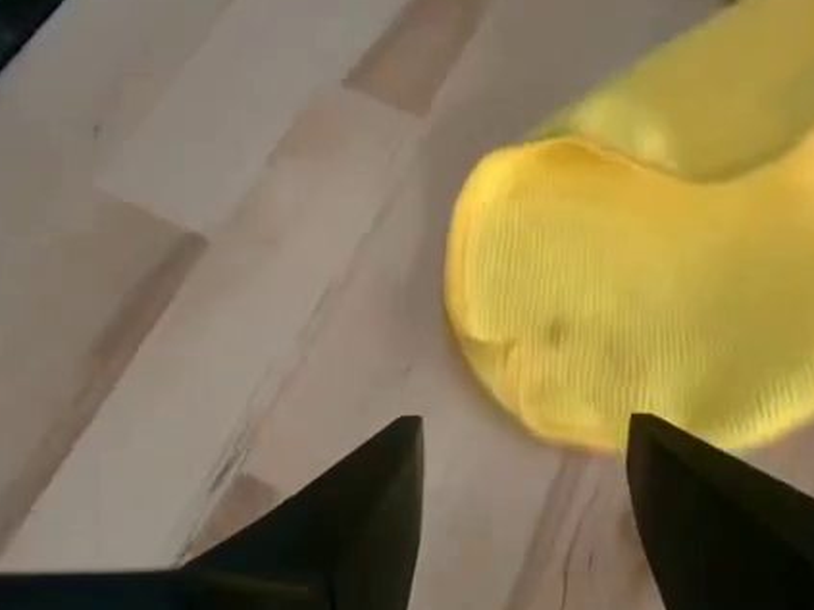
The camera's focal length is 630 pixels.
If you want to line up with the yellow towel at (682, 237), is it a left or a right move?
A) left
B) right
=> B
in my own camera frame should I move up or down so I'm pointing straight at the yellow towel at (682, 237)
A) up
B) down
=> A
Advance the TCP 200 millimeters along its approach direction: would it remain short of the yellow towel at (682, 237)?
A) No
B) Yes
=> A
